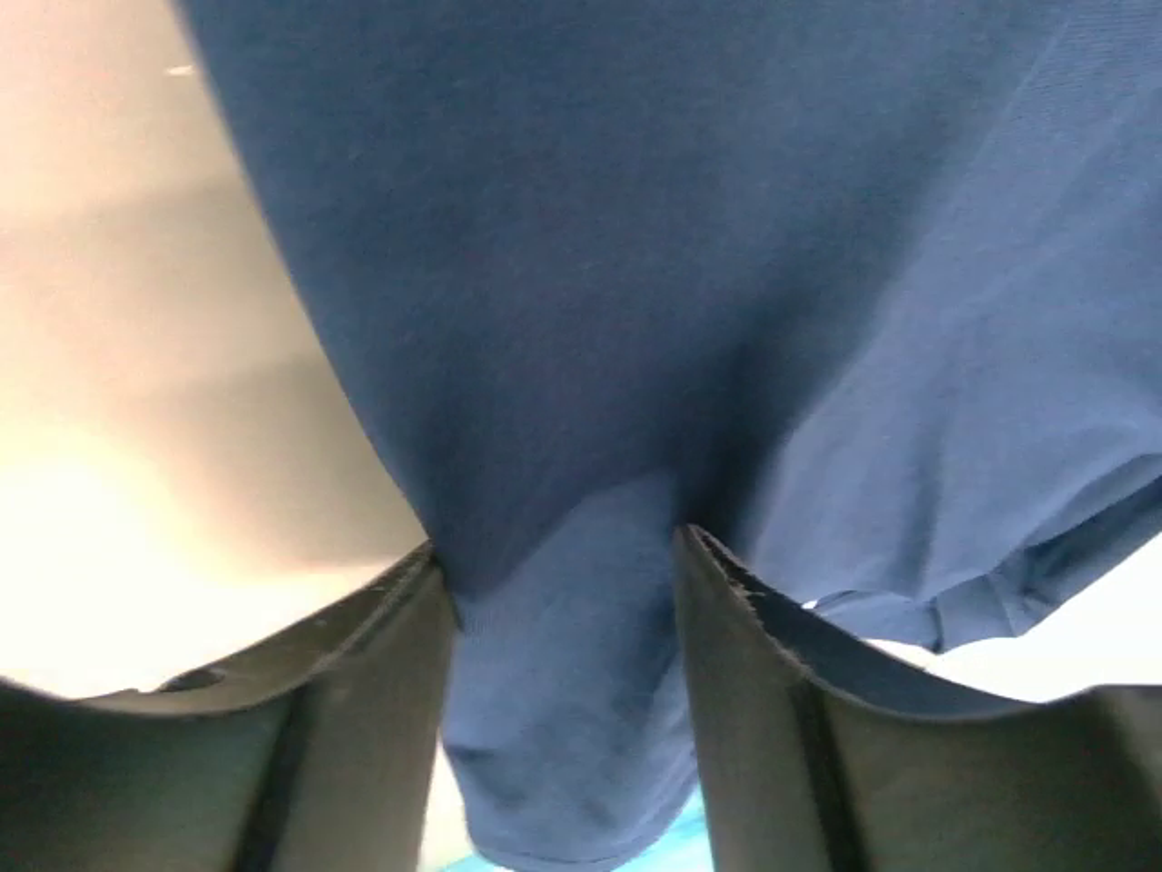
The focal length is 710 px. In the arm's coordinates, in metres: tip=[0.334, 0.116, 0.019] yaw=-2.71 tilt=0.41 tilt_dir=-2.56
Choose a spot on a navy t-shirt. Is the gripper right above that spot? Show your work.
Navy t-shirt: pixel (690, 309)
Going straight down, the gripper lands at: (563, 538)
Error right in the image ~ 0.022 m
Error up in the image ~ 0.054 m
Image right, in the arm's axes = (cos(yaw), sin(yaw)) = (cos(-2.71), sin(-2.71)) = (-0.908, -0.418)
Image up, in the arm's axes = (-sin(yaw), cos(yaw)) = (0.418, -0.908)
Move = error right * image right + error up * image up = 0.022 * (-0.908, -0.418) + 0.054 * (0.418, -0.908) = (0.003, -0.058) m
Target = tip + move = (0.334, 0.116) + (0.003, -0.058) = (0.337, 0.058) m
Distance to move = sqrt(0.003**2 + (-0.058)**2) = 0.058 m
Lined up (within 0.02 m)? 0.058 >= 0.02, so no
